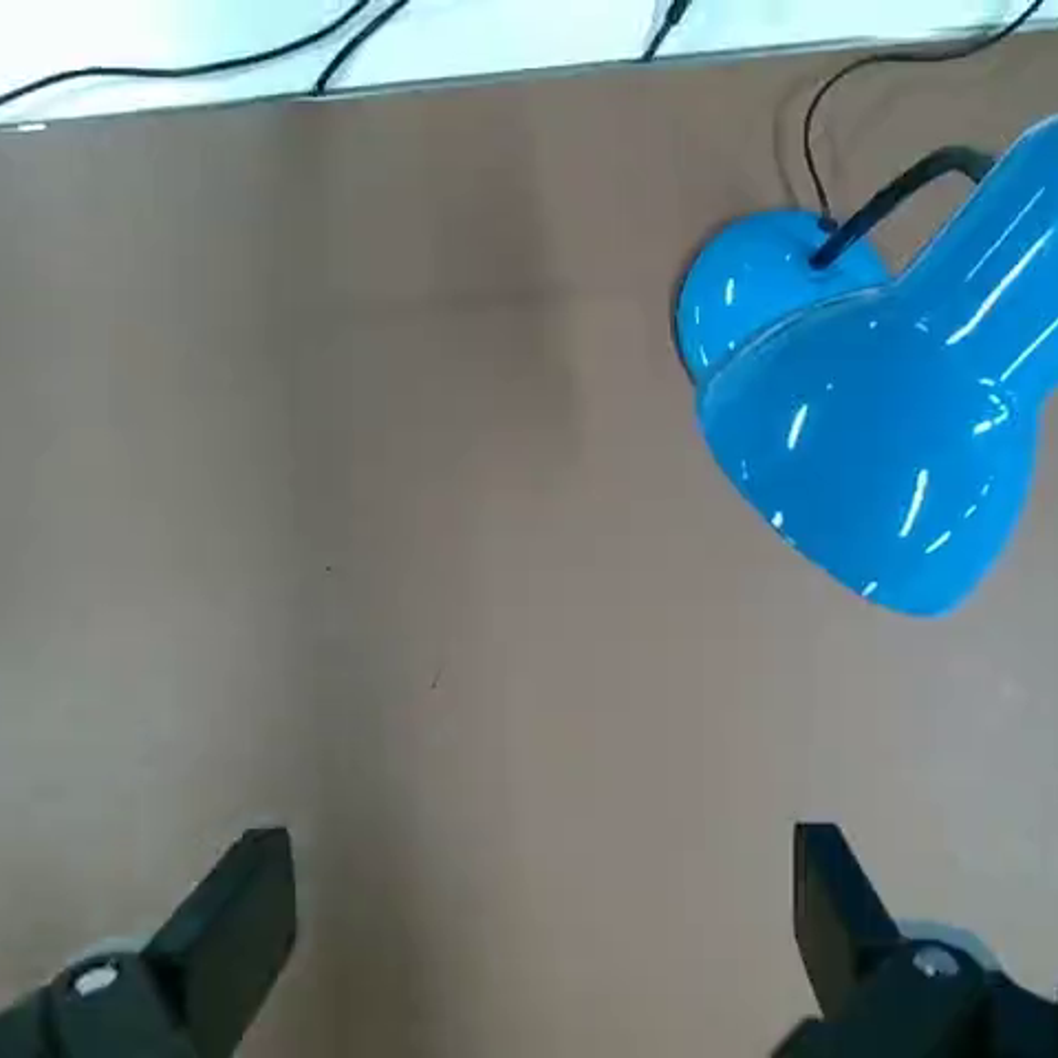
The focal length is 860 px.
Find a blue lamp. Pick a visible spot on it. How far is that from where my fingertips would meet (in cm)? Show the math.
Where the fingertips would meet: pixel (551, 831), depth ~ 15.6 cm
Blue lamp: pixel (871, 397), depth ~ 22.5 cm
Forward = object depth - fingertip depth = 22.5 - 15.6 = 6.9 cm
Right of the fingertips ~ 8.1 cm
Down from the fingertips ~ -9.0 cm
Total distance = sqrt(forward**2 + right**2 + down**2) = sqrt(6.9**2 + 8.1**2 + (-9.0)**2) = 13.9 cm
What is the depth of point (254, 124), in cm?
54.9
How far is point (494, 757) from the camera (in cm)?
55.6
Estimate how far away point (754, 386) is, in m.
0.241
